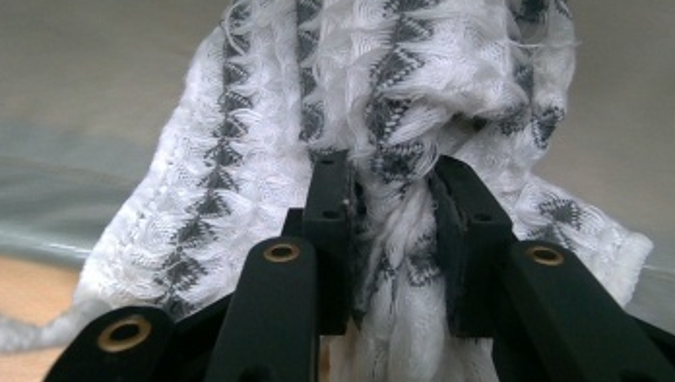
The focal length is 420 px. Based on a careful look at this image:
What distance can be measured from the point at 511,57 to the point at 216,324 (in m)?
0.075

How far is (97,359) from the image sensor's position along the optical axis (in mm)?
55

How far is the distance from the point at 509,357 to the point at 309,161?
0.060 m

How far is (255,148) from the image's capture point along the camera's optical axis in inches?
4.33

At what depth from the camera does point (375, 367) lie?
0.083 m

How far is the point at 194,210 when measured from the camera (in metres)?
0.102

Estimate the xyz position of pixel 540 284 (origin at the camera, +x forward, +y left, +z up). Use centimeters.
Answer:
(6.3, -3.1, -1.4)

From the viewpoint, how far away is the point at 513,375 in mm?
70

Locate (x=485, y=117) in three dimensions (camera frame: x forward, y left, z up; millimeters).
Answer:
(86, -31, 15)

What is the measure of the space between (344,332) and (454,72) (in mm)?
54

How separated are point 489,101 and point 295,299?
2.10 inches

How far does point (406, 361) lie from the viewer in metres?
0.080

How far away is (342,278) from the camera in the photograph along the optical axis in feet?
0.256

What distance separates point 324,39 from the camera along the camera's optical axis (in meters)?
0.096

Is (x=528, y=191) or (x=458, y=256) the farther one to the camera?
(x=528, y=191)

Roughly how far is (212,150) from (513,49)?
3.05 inches

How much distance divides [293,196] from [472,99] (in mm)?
46

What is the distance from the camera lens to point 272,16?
11.9 cm

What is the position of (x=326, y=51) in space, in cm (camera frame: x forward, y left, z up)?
(9.5, 0.2, 3.2)
